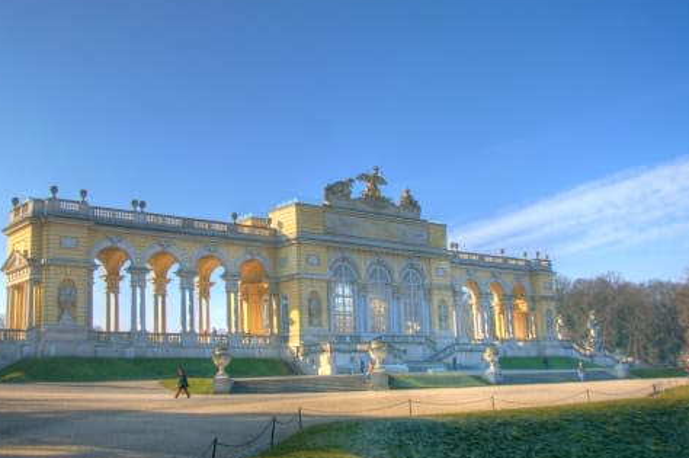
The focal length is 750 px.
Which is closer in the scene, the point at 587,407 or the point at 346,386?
the point at 587,407

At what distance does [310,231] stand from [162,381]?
65.3 ft

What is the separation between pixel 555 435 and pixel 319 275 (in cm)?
3523

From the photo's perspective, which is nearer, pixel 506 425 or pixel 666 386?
pixel 506 425

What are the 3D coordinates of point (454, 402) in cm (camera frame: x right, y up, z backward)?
(385, -608, -2661)

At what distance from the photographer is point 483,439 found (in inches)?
746

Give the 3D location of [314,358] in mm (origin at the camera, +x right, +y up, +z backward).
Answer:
(-1986, -8593, -49984)

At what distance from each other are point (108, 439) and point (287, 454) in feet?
13.3

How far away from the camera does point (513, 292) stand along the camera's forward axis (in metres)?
75.4

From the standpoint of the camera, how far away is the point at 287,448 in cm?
1568

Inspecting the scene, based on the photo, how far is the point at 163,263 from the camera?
51.7 metres

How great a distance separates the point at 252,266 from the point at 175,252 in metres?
7.73

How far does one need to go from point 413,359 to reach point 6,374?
90.9ft

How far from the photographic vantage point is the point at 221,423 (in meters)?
19.4

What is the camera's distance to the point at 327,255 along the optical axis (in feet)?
183

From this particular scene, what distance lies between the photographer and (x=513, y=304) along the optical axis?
76017 millimetres

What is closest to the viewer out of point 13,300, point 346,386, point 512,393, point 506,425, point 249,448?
point 249,448

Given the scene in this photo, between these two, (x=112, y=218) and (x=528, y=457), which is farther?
(x=112, y=218)

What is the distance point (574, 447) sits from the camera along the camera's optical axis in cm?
2027

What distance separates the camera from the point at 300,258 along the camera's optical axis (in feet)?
177

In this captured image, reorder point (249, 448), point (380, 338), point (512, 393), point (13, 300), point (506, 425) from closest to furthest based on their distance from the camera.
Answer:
1. point (249, 448)
2. point (506, 425)
3. point (512, 393)
4. point (13, 300)
5. point (380, 338)

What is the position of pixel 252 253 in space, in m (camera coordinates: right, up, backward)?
(-6.70, -1.80, -54.42)

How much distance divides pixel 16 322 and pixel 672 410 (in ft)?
124
